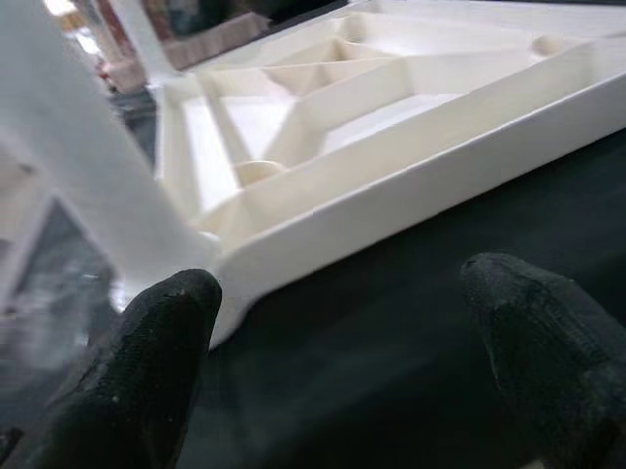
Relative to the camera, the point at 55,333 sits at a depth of 22.9 centimetres.
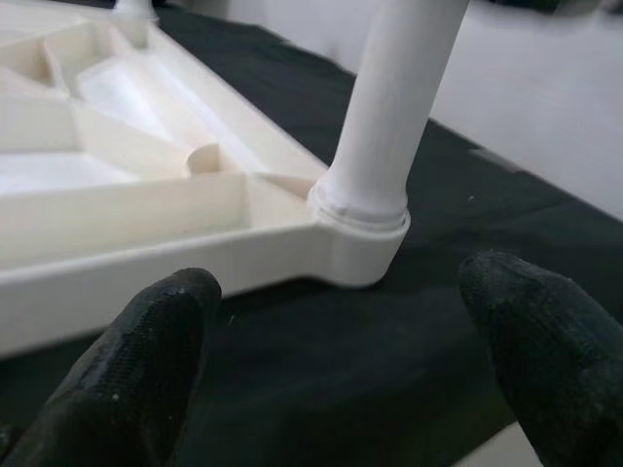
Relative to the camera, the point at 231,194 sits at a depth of 24.5 centimetres.
